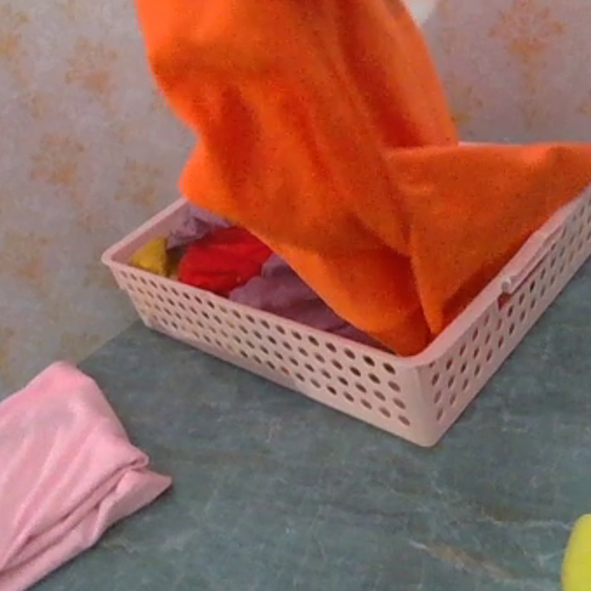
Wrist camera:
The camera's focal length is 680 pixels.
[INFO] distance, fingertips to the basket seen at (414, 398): 325 millimetres.
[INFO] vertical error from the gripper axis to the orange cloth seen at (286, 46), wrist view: 42 millimetres up.
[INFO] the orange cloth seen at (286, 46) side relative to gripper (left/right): Right.
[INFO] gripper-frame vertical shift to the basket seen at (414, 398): 157 millimetres down.
